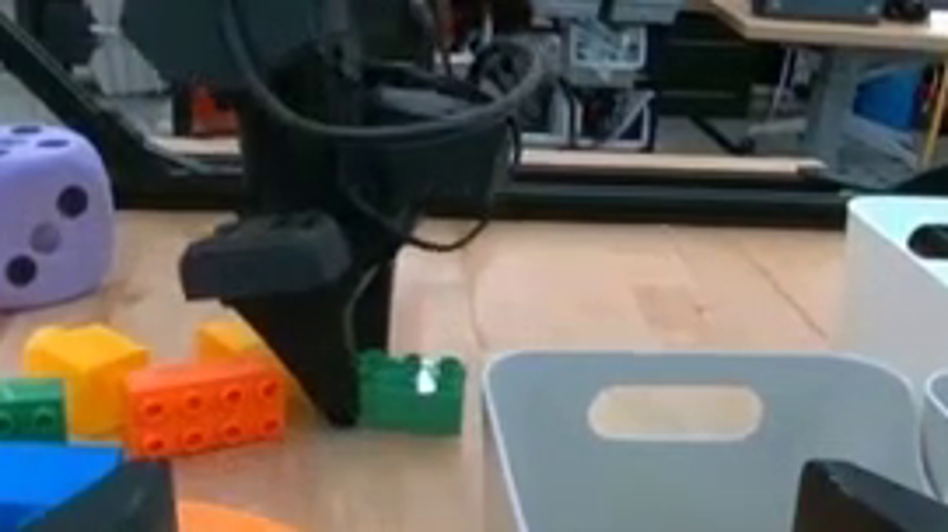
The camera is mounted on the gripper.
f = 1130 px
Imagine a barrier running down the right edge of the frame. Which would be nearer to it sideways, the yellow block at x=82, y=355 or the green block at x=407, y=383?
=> the green block
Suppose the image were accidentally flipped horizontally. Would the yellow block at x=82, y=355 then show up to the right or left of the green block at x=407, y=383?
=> right
